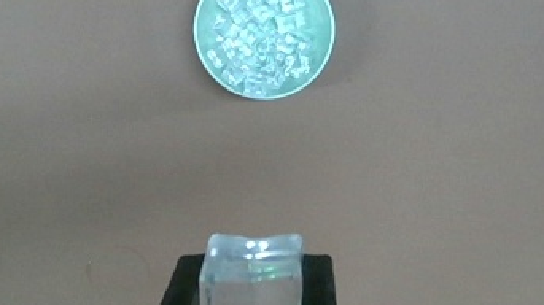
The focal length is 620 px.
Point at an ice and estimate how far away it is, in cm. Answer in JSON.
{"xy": [250, 277], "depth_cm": 14.2}
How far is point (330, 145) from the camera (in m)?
0.655
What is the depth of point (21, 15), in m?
0.630
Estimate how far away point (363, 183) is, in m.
0.661
